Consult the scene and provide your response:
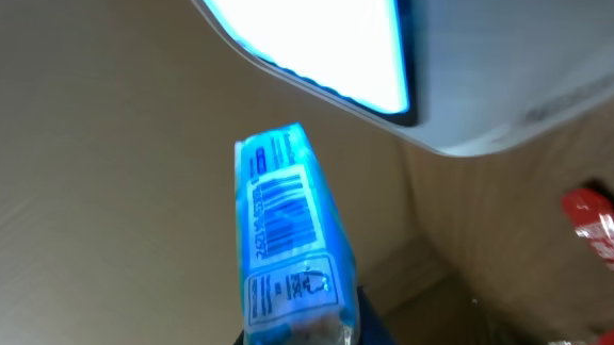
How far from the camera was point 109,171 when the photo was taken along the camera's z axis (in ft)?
0.754

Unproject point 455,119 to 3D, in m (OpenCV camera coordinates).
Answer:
(0.038, -0.013, 0.087)

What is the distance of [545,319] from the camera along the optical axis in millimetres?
353

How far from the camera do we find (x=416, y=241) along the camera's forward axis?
0.812 metres

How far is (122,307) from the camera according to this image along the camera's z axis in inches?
13.75

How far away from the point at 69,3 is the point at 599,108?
21.9 cm

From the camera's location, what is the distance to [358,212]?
51.3 cm

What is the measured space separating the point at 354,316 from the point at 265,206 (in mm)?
32

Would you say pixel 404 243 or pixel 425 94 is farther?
pixel 404 243

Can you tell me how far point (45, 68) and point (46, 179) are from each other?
76mm

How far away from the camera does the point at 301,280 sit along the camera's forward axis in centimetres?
6.8

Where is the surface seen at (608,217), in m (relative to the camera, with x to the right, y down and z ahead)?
(0.132, 0.020, 0.146)

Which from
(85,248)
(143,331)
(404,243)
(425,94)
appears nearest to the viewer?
(425,94)

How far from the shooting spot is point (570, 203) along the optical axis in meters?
0.164

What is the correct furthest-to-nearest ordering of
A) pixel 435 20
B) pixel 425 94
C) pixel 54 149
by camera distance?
1. pixel 54 149
2. pixel 425 94
3. pixel 435 20

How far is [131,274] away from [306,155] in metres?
0.297

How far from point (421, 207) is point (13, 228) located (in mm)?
497

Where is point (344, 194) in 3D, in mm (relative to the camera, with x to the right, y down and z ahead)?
(49, 28, 443)

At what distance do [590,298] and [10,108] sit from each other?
0.364 metres

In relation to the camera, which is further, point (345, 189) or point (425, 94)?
point (345, 189)

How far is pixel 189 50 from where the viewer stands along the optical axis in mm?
197

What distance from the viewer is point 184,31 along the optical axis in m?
0.188

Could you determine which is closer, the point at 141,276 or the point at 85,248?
the point at 85,248
